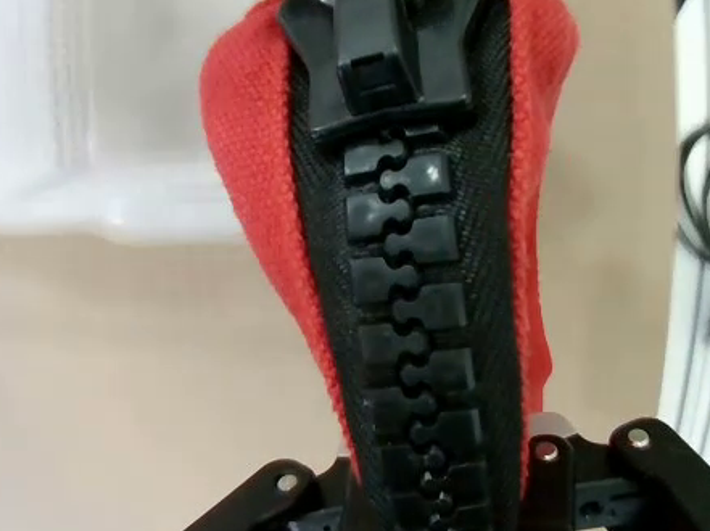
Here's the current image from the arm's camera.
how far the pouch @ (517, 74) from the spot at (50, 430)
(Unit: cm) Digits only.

38.8

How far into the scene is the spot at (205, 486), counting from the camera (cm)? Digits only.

34.6

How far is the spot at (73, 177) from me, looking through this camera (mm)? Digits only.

260

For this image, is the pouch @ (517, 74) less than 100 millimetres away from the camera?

yes

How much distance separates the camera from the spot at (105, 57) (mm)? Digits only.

269

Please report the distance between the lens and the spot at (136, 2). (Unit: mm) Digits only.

260

